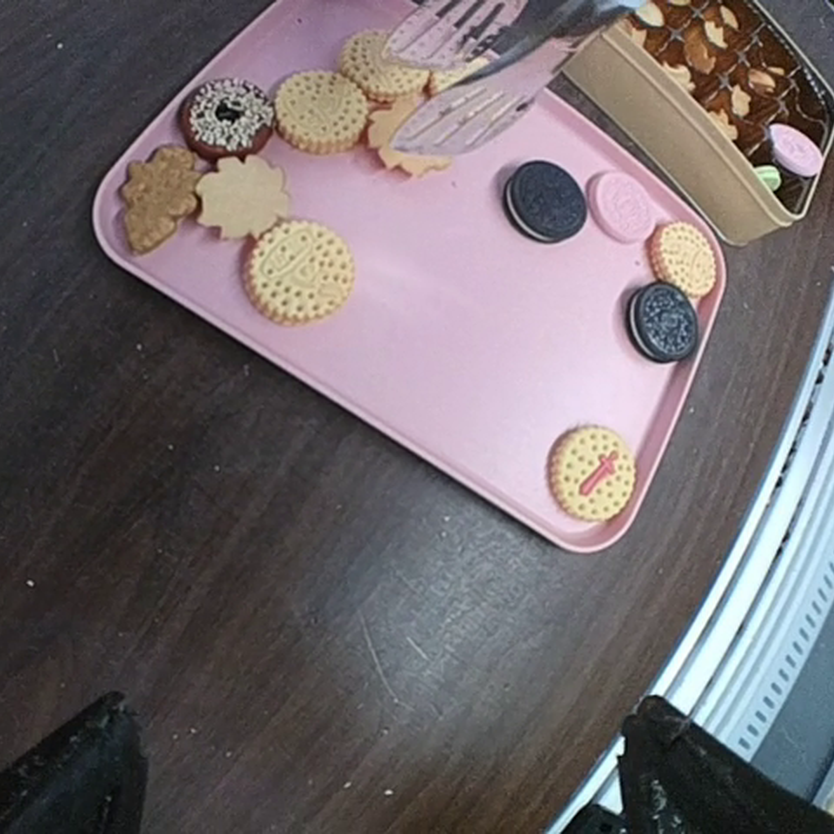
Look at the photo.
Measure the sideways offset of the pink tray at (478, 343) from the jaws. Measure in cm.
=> Around 4.6 centimeters to the right.
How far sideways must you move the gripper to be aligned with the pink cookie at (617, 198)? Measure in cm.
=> About 13.4 centimeters to the right.
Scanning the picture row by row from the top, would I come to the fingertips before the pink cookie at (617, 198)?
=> No.
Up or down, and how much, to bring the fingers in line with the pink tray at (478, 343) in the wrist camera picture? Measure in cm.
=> Approximately 1.3 centimeters up.
